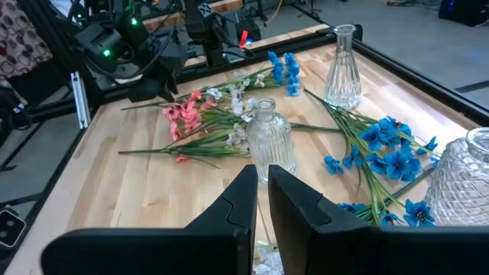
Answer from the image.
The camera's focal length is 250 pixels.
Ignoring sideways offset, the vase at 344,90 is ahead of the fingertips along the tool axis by 31.4 centimeters.
